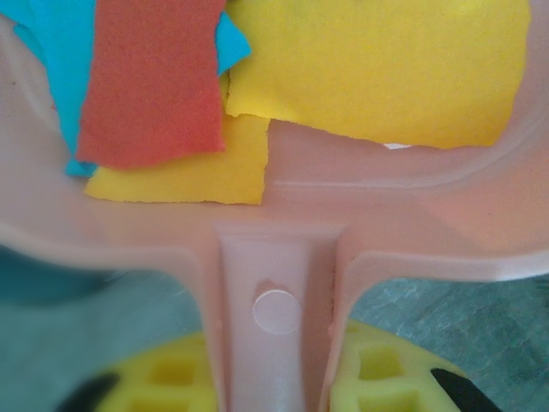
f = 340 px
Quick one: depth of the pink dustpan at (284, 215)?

0.070 meters

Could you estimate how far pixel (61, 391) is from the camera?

0.323 meters

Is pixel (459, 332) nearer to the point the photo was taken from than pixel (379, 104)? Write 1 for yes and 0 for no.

0

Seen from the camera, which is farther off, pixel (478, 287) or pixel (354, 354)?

Pixel (478, 287)

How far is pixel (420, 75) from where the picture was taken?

0.073 meters

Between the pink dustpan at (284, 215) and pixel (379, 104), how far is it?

0.033 meters

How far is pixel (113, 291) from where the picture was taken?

0.348 meters

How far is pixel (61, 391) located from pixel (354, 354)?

0.367 meters

